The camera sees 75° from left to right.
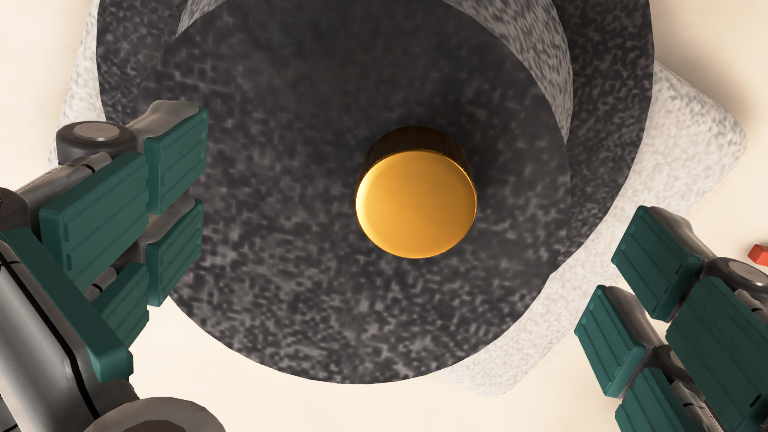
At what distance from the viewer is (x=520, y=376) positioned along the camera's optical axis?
0.456 m

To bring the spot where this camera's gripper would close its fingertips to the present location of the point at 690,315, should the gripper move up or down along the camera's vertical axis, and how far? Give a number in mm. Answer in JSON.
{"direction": "down", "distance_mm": 18}

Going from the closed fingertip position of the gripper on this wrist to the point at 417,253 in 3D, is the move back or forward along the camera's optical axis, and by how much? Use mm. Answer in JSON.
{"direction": "forward", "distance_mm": 31}

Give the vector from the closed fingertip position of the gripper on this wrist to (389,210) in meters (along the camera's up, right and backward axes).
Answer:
(0.006, -0.005, -0.024)

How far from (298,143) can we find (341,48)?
1.53 inches

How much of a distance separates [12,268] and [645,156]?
0.370 m

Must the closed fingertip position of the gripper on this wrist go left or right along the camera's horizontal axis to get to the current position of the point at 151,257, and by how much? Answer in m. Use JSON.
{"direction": "left", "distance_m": 0.065}

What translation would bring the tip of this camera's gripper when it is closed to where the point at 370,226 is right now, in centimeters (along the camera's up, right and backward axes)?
(0.0, -1.2, -2.7)

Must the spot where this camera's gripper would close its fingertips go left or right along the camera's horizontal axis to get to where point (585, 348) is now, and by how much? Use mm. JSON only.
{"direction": "right", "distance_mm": 54}

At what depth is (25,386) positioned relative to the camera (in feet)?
0.190

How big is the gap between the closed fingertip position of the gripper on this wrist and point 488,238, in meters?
0.067

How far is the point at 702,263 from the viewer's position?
11.8cm

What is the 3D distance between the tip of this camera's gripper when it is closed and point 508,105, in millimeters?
66

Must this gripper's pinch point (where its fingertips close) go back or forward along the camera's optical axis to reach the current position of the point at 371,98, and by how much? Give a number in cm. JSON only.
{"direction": "forward", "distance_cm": 3.3}

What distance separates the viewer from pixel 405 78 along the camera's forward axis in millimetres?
178

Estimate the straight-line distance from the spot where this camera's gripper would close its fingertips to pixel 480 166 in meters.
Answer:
0.057

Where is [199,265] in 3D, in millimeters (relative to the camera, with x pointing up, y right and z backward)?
(-21, -80, -218)

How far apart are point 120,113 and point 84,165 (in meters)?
0.280

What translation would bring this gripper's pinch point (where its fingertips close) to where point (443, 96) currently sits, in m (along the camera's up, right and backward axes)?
(0.047, 0.014, -0.032)

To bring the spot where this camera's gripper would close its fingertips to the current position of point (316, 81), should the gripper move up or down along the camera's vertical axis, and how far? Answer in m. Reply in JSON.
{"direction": "up", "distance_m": 0.052}
